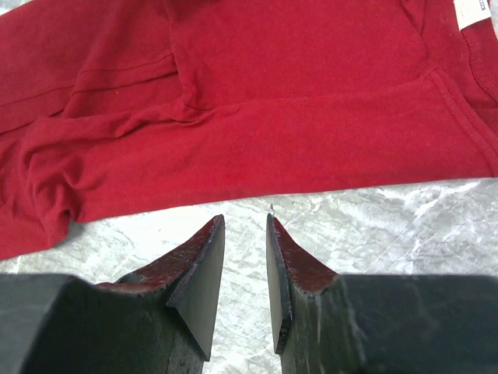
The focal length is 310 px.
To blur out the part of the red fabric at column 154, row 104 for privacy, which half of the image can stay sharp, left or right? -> right
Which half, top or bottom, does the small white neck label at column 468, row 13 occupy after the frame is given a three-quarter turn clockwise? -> top
